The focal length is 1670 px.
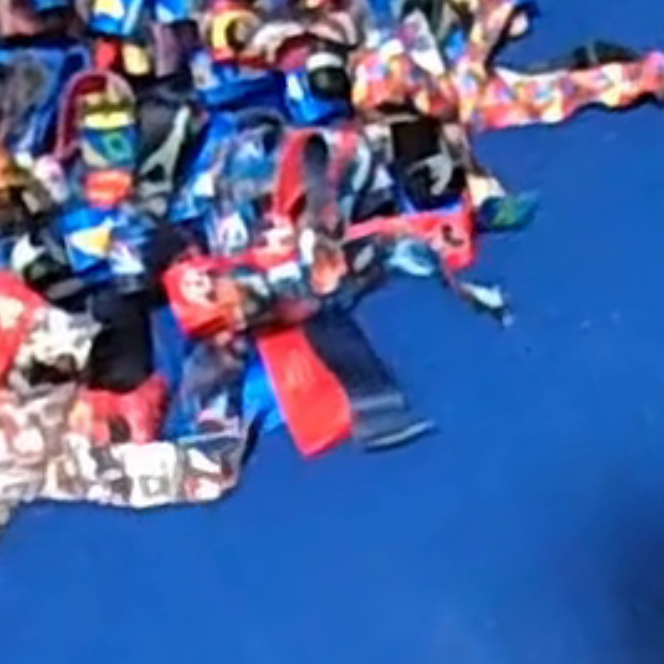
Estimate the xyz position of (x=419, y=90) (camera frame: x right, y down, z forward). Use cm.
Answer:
(3.1, -8.6, 59.1)

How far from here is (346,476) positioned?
52.4 cm

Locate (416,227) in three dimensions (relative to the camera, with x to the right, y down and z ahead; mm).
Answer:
(29, -36, 568)

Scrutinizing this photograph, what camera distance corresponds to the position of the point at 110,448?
1.723ft

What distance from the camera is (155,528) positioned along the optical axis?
20.69 inches

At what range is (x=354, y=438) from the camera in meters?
0.529

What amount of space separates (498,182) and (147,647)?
20.1 centimetres

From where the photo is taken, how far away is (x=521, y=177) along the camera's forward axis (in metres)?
0.591

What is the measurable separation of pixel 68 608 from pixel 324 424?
9.3cm

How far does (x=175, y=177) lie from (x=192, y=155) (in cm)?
1.0

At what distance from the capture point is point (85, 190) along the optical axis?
58.8 cm

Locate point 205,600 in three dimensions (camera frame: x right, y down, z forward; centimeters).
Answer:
(-3.7, 7.9, 51.2)

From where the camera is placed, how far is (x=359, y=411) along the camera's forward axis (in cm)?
53.2

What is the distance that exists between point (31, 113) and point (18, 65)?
24 millimetres

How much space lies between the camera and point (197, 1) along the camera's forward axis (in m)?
0.632

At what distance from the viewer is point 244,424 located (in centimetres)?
53.3
